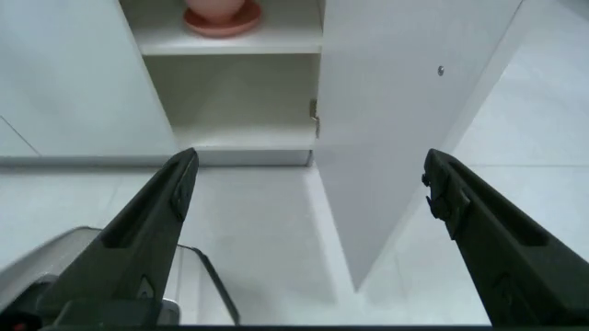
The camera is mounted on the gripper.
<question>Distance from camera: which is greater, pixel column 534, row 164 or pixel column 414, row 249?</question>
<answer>pixel column 534, row 164</answer>
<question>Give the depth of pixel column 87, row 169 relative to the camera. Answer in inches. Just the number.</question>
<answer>36.1</answer>
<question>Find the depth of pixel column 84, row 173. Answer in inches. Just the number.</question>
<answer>35.8</answer>
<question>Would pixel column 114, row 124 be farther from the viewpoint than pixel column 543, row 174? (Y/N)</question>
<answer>N</answer>
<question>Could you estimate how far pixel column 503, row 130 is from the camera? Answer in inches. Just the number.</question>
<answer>40.5</answer>
